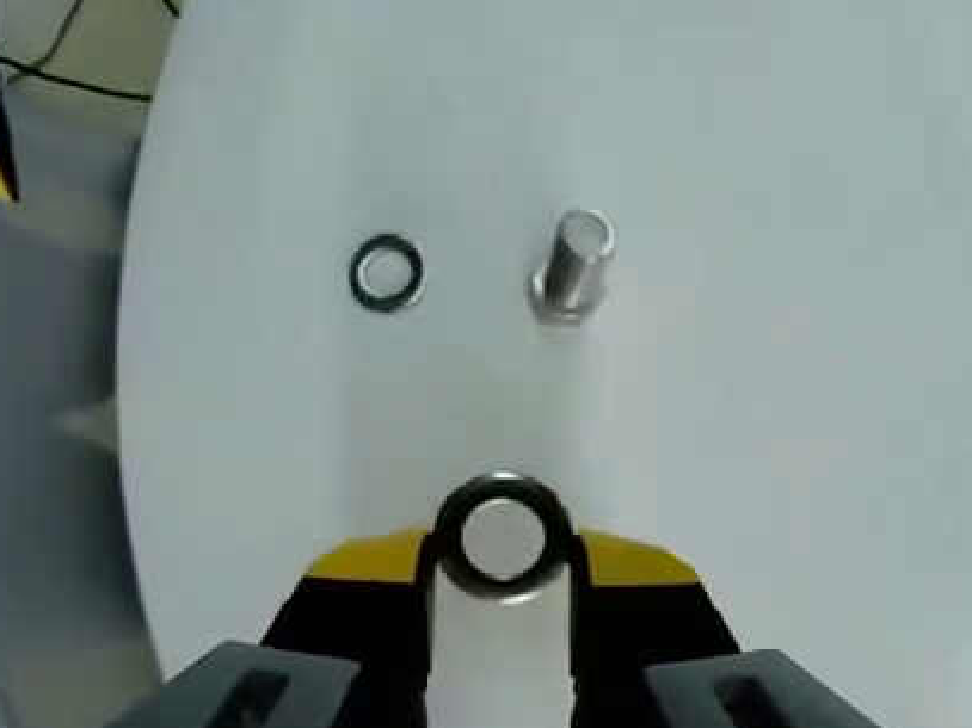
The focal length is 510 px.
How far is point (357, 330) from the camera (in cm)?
21.1
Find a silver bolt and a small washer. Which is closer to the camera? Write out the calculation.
Silver bolt: pixel (569, 282), depth ≈ 17.2 cm
Small washer: pixel (388, 244), depth ≈ 21.8 cm
Compare the depths: 17.2 < 21.8
Answer: silver bolt
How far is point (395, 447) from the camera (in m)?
0.200
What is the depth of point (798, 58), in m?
0.239
